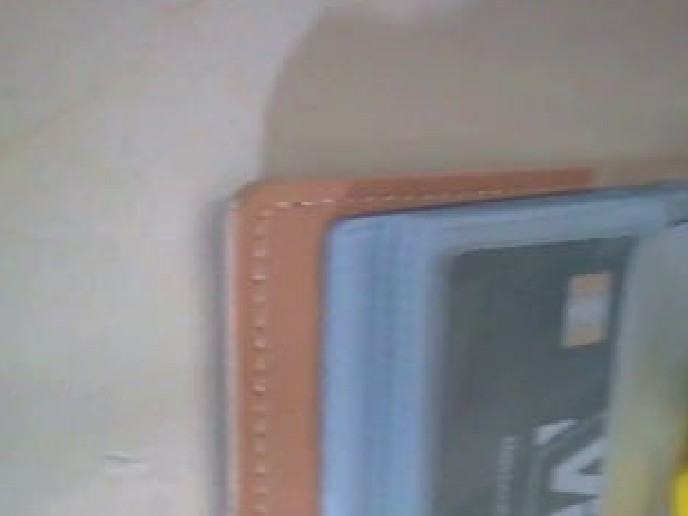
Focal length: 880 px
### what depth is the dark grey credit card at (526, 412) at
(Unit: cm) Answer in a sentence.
The camera is 12.5 cm from the dark grey credit card at (526, 412).

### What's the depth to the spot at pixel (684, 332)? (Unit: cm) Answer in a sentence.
The camera is 13.8 cm from the spot at pixel (684, 332).

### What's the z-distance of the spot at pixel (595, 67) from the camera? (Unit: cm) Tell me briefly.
Around 13.4 cm.

